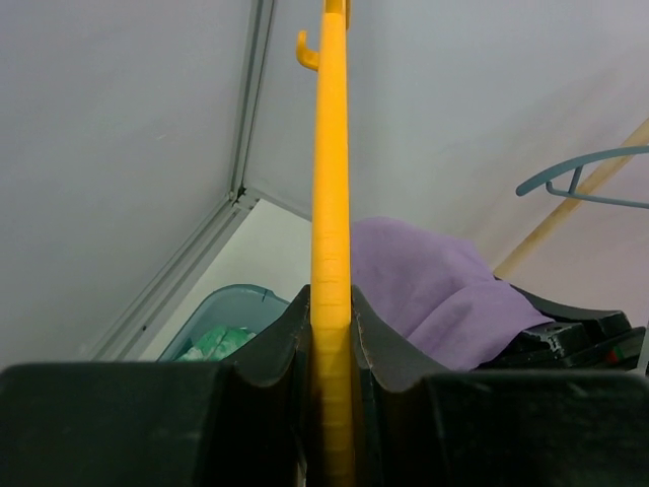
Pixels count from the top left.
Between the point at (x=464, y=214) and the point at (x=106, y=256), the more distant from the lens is the point at (x=464, y=214).
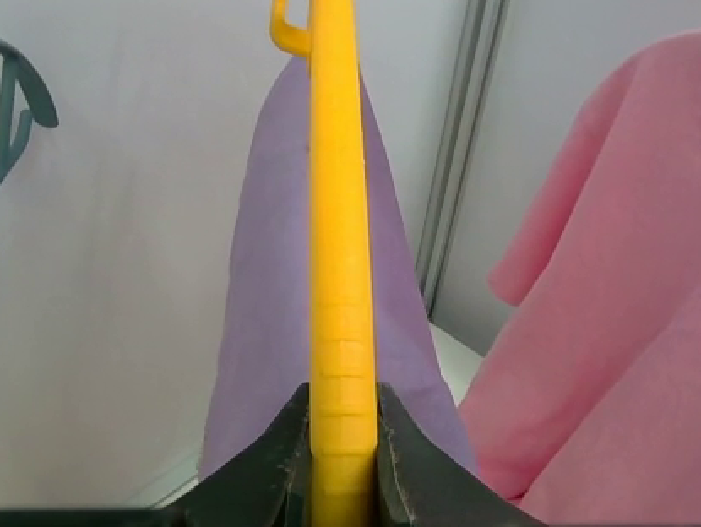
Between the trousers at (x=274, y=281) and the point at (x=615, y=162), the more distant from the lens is the point at (x=615, y=162).
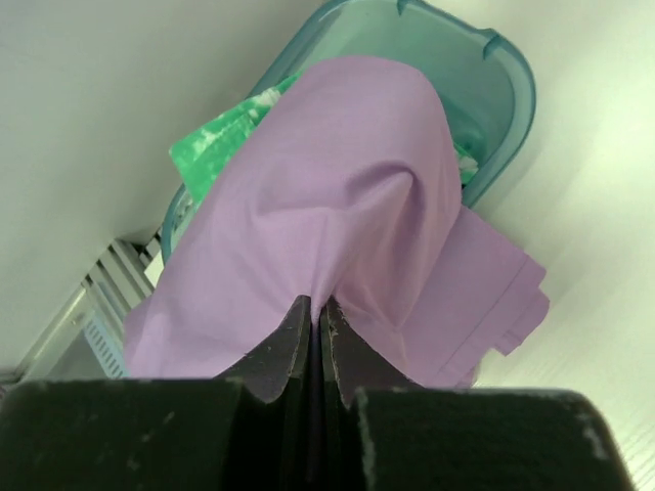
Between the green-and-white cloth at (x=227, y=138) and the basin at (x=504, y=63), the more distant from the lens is the green-and-white cloth.
